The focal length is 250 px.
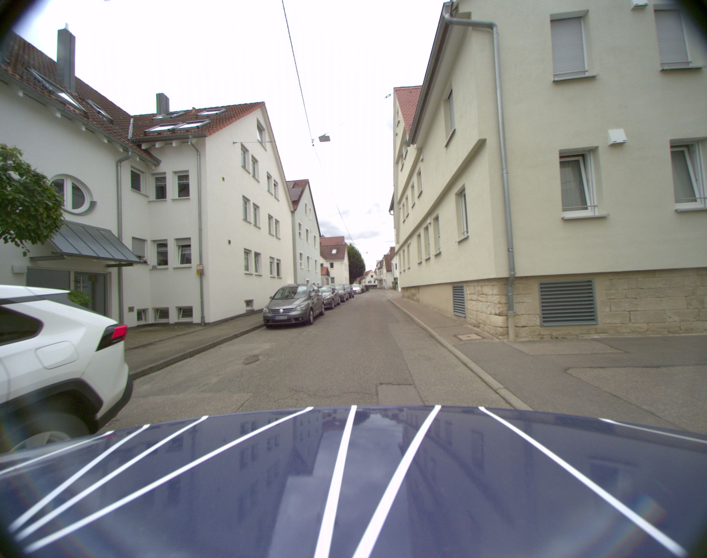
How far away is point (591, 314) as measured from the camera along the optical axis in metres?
5.06

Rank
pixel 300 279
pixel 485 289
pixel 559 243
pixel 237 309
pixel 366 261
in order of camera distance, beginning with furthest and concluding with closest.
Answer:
pixel 366 261 > pixel 300 279 > pixel 237 309 > pixel 485 289 > pixel 559 243

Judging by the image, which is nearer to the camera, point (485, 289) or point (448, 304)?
point (485, 289)

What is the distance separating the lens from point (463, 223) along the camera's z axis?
23.6 feet

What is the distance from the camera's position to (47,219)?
5040mm

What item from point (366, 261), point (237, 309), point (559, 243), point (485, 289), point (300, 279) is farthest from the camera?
point (366, 261)

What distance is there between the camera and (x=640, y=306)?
500cm

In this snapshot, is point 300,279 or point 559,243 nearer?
point 559,243

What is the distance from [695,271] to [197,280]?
13690mm

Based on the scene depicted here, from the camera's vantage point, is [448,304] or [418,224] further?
[418,224]

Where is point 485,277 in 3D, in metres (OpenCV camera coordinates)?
(2.95, -0.10, 5.62)

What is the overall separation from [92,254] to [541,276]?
11658mm

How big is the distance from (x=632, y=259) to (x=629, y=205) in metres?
1.08

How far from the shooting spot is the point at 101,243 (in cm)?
792

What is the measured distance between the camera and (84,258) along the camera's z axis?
686 cm

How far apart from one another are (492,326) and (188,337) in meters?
9.10

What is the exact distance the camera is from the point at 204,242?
9762 millimetres

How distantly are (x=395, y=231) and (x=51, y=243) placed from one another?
1873 cm

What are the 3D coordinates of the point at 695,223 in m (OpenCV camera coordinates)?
(6.64, -1.14, 4.84)

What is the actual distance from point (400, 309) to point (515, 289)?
872cm

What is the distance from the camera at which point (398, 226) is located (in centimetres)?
1770

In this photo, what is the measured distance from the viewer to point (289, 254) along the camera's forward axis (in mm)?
19322

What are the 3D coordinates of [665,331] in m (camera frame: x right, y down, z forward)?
(6.18, 1.00, 4.95)
